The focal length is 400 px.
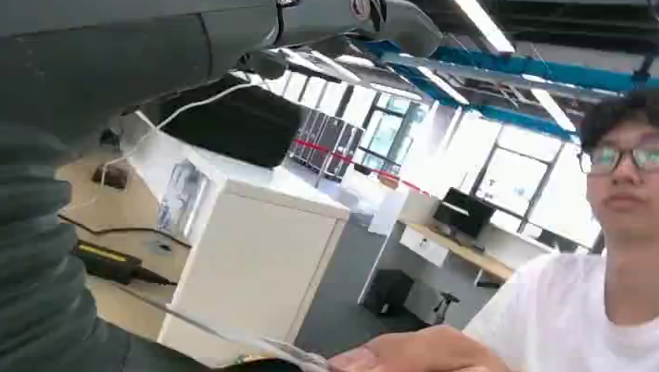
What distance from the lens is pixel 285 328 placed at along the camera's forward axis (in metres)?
0.556

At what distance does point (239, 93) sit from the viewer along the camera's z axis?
0.561 m

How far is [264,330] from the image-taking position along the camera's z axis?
0.534 metres

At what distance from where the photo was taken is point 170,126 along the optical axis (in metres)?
0.544

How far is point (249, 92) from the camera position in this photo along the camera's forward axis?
0.568 meters

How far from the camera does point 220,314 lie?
19.27 inches

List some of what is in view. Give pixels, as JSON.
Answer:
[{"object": "card", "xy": [256, 343]}]
